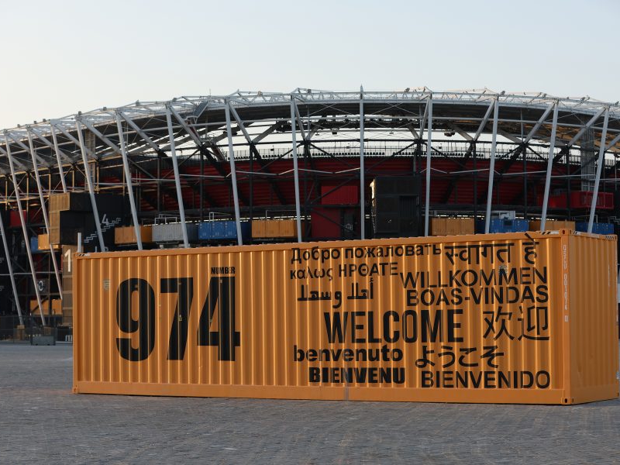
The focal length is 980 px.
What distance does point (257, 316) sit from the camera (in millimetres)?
21427

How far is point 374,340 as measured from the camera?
20.4 meters

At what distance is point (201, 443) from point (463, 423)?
4594 mm

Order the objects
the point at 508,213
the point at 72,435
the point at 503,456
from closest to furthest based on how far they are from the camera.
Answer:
1. the point at 503,456
2. the point at 72,435
3. the point at 508,213

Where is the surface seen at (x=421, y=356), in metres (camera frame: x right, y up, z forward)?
(2.29, -2.52, 19.96)

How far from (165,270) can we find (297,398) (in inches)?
176

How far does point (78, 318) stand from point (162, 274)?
8.87 feet

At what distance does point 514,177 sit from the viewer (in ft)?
262

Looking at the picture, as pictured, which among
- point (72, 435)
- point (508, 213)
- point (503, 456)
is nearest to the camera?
point (503, 456)

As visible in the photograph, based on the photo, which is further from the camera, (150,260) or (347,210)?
(347,210)

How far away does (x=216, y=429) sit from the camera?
15.4 metres

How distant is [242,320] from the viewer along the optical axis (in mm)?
21517

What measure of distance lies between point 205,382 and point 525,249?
7585 mm

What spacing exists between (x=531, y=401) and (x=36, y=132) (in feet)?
220

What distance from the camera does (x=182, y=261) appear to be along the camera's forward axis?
22.5 m

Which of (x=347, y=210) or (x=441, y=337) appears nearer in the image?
(x=441, y=337)

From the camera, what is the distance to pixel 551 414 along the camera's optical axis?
1734cm

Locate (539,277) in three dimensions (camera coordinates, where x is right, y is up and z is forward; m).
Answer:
(4.52, -0.88, 19.28)

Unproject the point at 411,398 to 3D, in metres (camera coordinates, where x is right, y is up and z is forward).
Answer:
(2.06, -3.39, 19.93)

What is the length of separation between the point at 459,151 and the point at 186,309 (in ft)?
195

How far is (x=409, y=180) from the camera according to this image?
67012 millimetres

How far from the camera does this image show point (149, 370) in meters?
22.4

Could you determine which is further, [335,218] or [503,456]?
[335,218]
